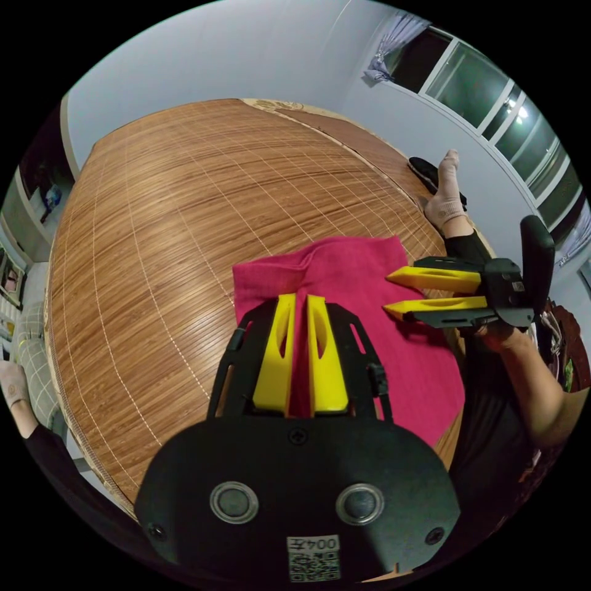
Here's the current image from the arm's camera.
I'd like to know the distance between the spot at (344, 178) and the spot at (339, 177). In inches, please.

0.5

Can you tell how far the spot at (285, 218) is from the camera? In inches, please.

9.4

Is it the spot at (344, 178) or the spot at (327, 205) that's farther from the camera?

spot at (344, 178)

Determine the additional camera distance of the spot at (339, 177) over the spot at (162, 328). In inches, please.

7.6

